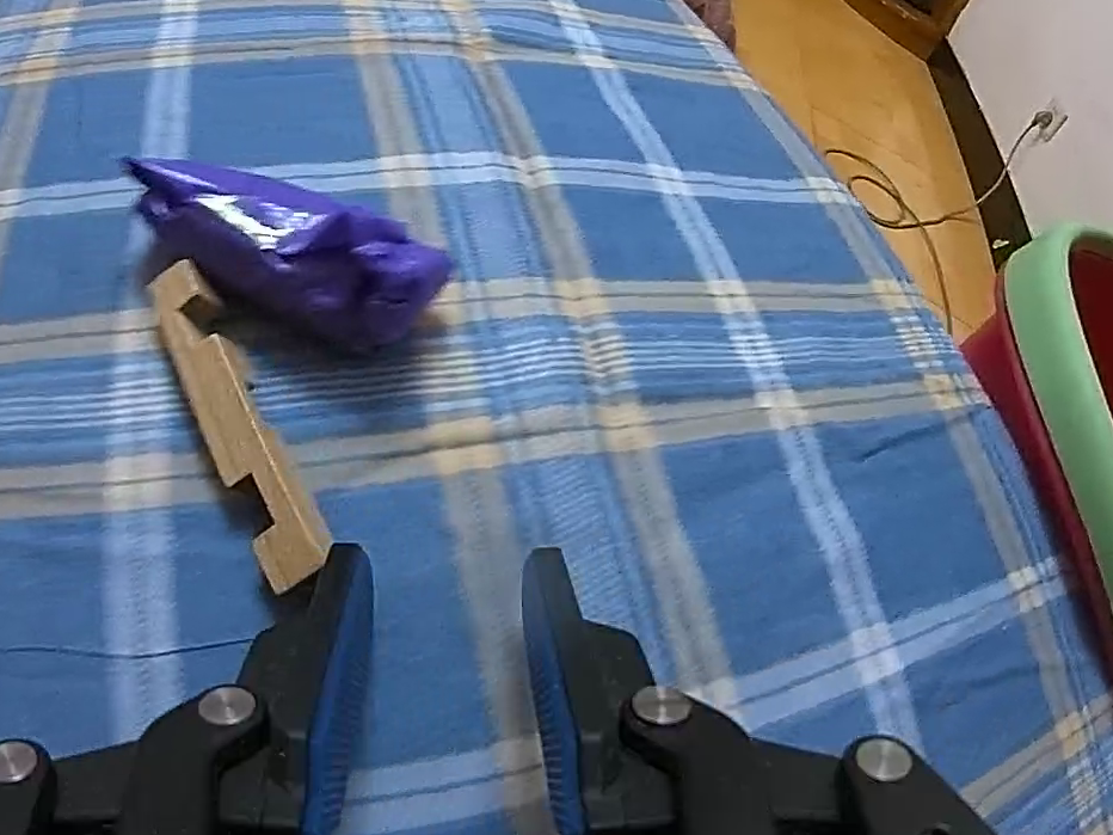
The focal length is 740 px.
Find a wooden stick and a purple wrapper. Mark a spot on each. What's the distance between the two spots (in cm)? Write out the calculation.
Wooden stick: pixel (210, 368), depth ≈ 14.4 cm
Purple wrapper: pixel (336, 271), depth ≈ 14.2 cm
Offset in the image plane ≈ 3.2 cm
Depth offset = 14.4 - 14.2 = 0.2 cm
Distance = sqrt(offset in the image plane^2 + depth offset^2) = sqrt(3.2^2 + 0.2^2) = 3.2 cm
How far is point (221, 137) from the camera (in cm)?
19.5
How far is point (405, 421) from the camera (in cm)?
15.5
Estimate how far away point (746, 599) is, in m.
0.145
